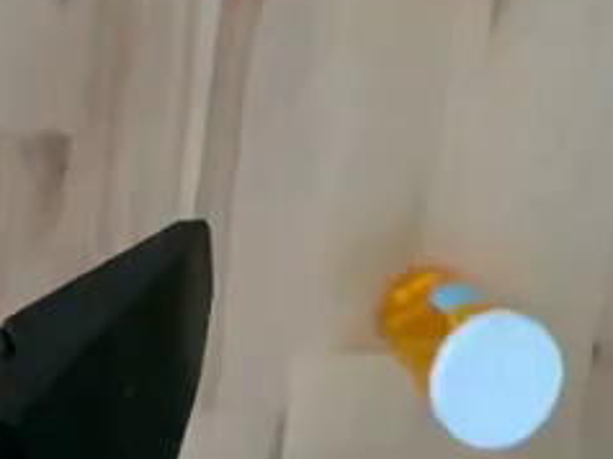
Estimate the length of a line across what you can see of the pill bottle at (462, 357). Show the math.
True size ≈ 3.8 cm
Edge pixels: (426, 394), (510, 310)
Size in the image = √((510 − 426)² + (394 − 310)²) = 119 px
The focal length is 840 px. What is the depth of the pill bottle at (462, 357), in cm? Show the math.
Distance = focal length × true size / size in the image = 840 × 3.8 / 119 = 26.8 cm
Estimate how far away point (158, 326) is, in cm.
8.6
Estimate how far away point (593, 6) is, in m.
0.34
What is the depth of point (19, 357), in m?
0.07
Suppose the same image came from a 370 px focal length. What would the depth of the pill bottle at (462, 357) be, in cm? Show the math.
Distance = focal length × true size / size in the image = 370 × 3.8 / 119 = 11.8 cm
